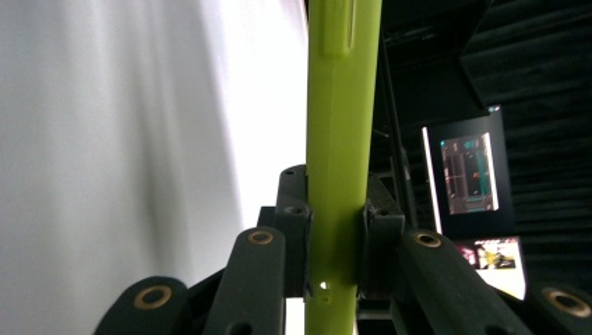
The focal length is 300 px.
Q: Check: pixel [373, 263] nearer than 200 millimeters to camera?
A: Yes.
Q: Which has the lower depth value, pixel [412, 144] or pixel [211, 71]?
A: pixel [211, 71]
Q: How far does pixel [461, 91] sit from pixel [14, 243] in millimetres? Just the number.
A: 1329
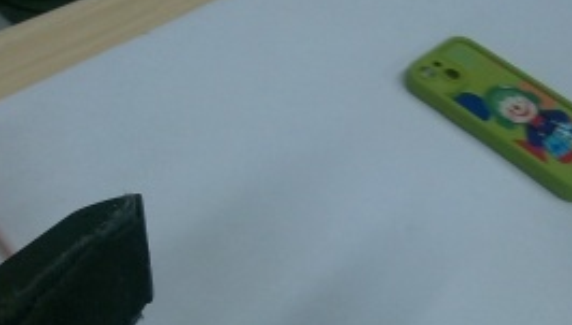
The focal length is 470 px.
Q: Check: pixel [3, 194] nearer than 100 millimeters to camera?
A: No.
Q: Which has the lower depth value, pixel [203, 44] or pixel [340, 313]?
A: pixel [340, 313]
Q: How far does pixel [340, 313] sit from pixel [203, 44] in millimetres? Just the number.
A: 223
